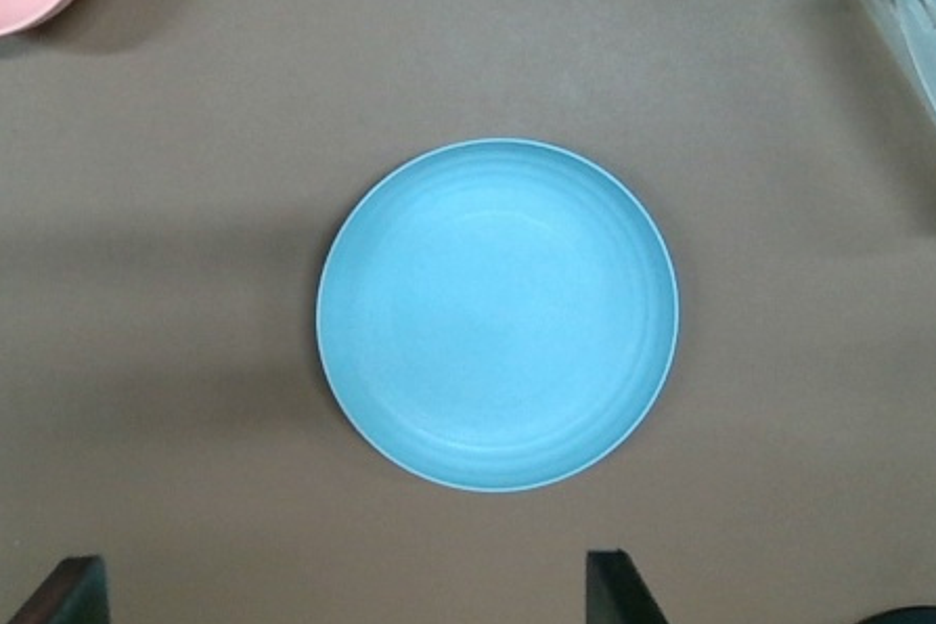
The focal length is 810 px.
Would the blue plate located at [497, 290] make it through a 40 cm-wide passage?
[A] Yes [B] No
[A]
Distance of the blue plate located at [497, 290] from the lens?
[A] 66.3 cm [B] 46.4 cm [C] 94.8 cm
[B]
